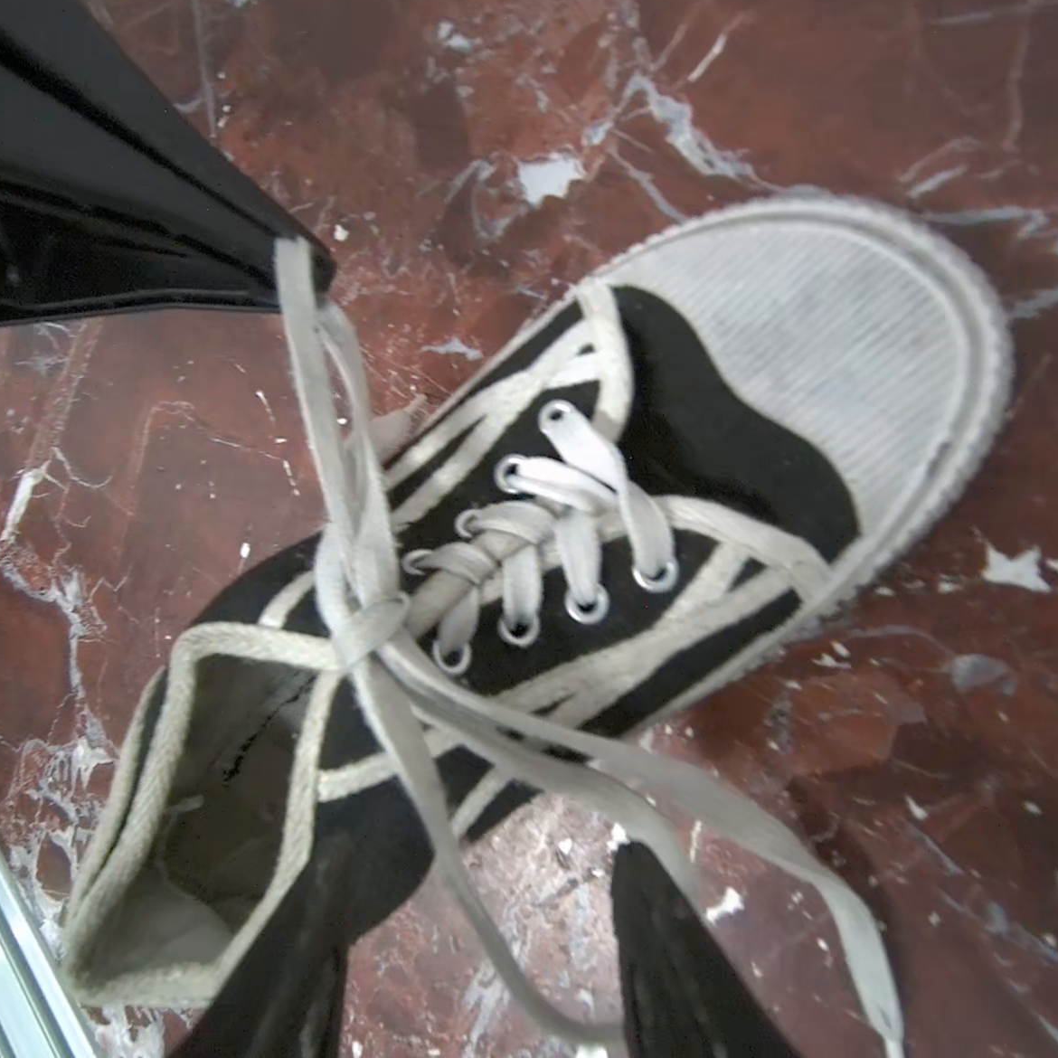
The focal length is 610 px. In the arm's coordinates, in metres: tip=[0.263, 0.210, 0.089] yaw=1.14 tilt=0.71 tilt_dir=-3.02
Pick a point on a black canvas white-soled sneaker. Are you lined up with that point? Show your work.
Black canvas white-soled sneaker: at (728, 427)
Going straight down, the gripper lands at: (544, 795)
Gap right in the picture ≈ 0.040 m
Gap up in the picture ≈ 0.073 m
Picture right, in the arm's axes = (cos(yaw), sin(yaw)) = (cos(1.14), sin(1.14)) = (0.418, 0.909)
Picture up, in the arm's axes = (-sin(yaw), cos(yaw)) = (-0.909, 0.418)
Move = gap right × picture right + gap up × picture up = 0.040 × (0.418, 0.909) + 0.073 × (-0.909, 0.418) = (-0.050, 0.067) m
Target = tip + move = (0.263, 0.210) + (-0.050, 0.067) = (0.213, 0.277) m
Distance to move = √((-0.050)² + 0.067²) = 0.084 m
Lined up (within 0.02 m)? 0.084 ≥ 0.02, so no
